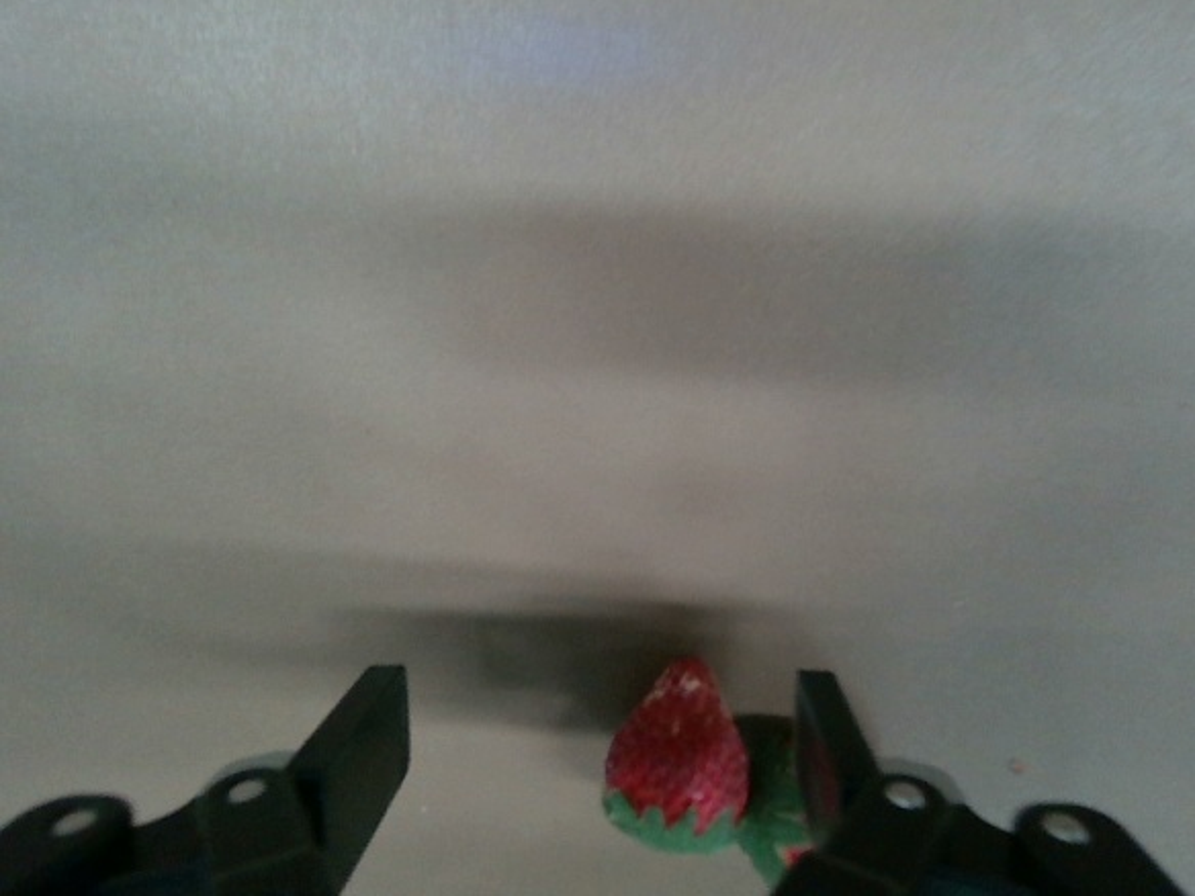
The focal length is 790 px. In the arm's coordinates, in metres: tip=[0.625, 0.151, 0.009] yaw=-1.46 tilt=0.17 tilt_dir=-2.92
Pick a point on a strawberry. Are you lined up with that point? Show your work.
Strawberry: at (676, 764)
Spot straight below the gripper: (609, 660)
Gap right in the image ≈ 0.013 m
Gap up in the image ≈ -0.009 m
Image right, in the arm's axes = (cos(yaw), sin(yaw)) = (cos(-1.46), sin(-1.46)) = (0.111, -0.994)
Image up, in the arm's axes = (-sin(yaw), cos(yaw)) = (0.994, 0.111)
Move = gap right × image right + gap up × image up = 0.013 × (0.111, -0.994) + (-0.009) × (0.994, 0.111) = (-0.008, -0.014) m
New position = tip + move = (0.625, 0.151) + (-0.008, -0.014) = (0.617, 0.137) m
Distance to move = √((-0.008)² + (-0.014)²) = 0.016 m
Lined up (within 0.02 m)? 0.016 < 0.02, so yes
